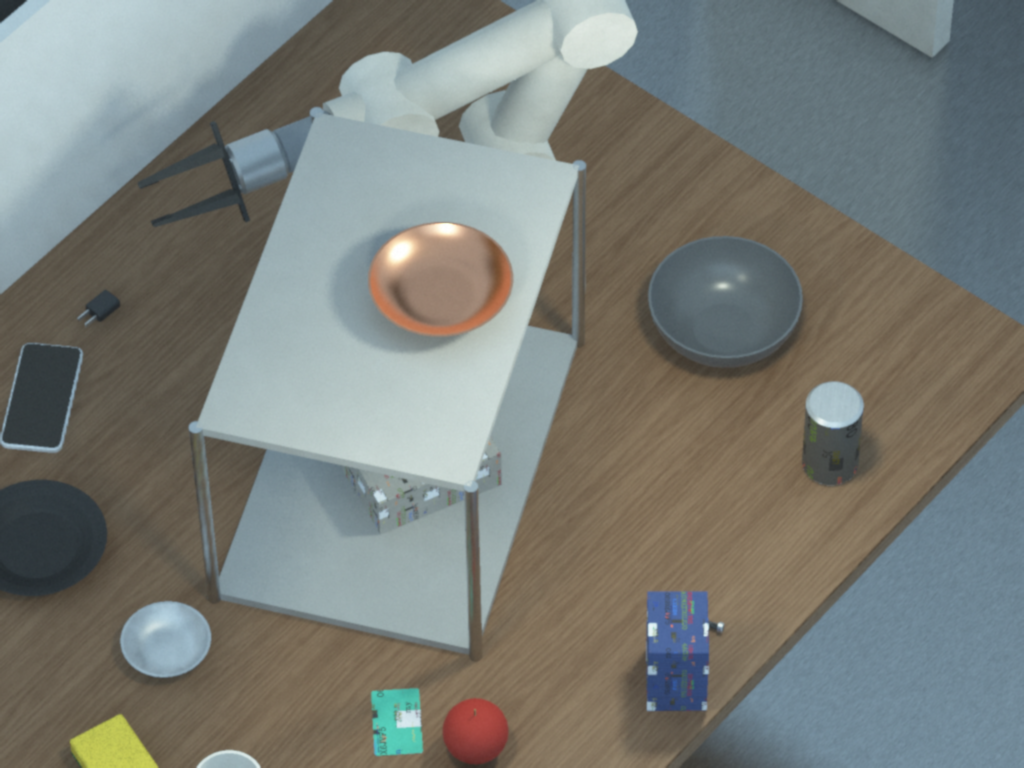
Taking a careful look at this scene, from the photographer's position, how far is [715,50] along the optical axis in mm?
6651

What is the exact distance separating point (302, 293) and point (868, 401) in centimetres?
73.6

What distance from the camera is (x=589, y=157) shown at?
5.672 m

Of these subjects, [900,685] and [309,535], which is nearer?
[309,535]

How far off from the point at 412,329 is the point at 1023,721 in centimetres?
127.9

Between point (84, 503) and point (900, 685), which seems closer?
point (84, 503)

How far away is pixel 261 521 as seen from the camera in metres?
5.335

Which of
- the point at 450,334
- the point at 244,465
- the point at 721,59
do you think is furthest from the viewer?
the point at 721,59

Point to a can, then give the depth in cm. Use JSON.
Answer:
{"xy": [832, 433], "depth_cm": 528.6}

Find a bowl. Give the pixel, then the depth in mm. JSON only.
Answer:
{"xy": [725, 301], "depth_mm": 5531}

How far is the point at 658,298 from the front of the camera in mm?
5493

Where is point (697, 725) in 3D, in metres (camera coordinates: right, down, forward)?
(0.208, 0.383, 5.178)

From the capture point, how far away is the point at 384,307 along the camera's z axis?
5.091 m

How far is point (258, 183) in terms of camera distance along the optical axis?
5421mm

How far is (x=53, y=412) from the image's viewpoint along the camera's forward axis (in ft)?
17.837

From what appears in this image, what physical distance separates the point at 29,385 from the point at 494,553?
60.4cm

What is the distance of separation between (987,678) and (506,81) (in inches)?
44.59

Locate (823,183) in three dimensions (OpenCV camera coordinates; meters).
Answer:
(0.439, -0.282, 6.502)

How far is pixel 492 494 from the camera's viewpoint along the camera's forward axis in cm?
535.5
